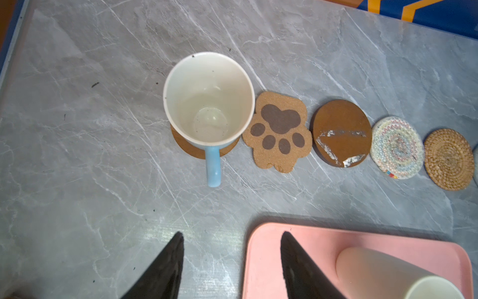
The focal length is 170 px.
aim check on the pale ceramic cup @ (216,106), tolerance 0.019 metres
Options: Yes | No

No

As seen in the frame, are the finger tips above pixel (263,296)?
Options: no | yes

yes

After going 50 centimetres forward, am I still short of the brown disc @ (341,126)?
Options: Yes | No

No

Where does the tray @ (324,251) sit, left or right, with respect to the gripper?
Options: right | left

right

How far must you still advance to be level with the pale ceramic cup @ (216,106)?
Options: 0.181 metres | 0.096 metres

0.181 metres

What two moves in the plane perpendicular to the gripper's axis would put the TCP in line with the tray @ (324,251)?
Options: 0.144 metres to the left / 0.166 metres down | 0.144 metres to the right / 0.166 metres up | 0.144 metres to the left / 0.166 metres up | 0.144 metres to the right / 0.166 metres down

0.144 metres to the right / 0.166 metres down

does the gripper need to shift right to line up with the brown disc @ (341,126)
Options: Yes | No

Yes

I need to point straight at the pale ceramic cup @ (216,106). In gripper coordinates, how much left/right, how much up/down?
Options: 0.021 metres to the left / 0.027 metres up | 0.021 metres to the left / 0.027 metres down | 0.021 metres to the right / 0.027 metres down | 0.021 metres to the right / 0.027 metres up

0.021 metres to the left / 0.027 metres up

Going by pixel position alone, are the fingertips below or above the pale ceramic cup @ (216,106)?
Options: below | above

below

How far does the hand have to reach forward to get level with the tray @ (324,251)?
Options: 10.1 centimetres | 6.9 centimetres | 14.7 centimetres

10.1 centimetres

